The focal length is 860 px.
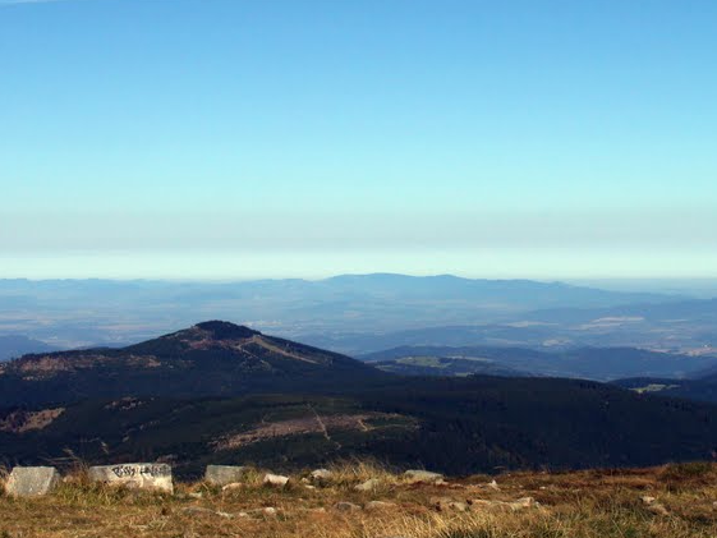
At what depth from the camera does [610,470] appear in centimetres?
2212

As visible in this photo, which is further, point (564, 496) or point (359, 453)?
point (359, 453)

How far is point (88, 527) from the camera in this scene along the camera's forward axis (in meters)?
13.5

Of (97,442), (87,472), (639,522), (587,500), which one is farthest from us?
(97,442)

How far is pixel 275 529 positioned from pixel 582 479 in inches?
374

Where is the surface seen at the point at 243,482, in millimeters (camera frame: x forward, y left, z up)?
(19025, 2439, -4644)

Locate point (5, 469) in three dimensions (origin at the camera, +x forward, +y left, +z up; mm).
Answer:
(20519, 7861, -4561)

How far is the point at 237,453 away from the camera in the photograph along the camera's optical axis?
6735 cm

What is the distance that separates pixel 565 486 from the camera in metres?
18.7

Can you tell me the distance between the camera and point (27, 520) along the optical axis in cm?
1398

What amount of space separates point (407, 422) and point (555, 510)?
6543cm

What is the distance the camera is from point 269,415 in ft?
264

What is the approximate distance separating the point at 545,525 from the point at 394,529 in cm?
209

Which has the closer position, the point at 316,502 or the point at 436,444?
the point at 316,502

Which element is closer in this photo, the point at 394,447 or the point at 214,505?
the point at 214,505

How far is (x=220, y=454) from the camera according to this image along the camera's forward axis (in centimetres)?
6840

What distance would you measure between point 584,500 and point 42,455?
225ft

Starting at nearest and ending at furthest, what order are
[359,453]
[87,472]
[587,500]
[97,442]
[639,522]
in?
[639,522], [587,500], [87,472], [359,453], [97,442]

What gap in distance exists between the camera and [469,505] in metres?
15.4

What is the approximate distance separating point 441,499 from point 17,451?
7119 centimetres

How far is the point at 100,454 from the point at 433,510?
6496 centimetres

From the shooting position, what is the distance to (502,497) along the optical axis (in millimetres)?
16531

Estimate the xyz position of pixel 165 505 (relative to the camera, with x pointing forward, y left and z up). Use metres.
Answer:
(15.95, 3.41, -4.27)
